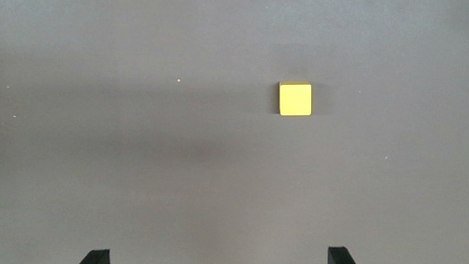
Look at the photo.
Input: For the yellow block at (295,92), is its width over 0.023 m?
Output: Yes.
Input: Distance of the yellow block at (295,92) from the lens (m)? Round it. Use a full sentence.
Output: The z-distance from the camera to the yellow block at (295,92) is 0.59 m.
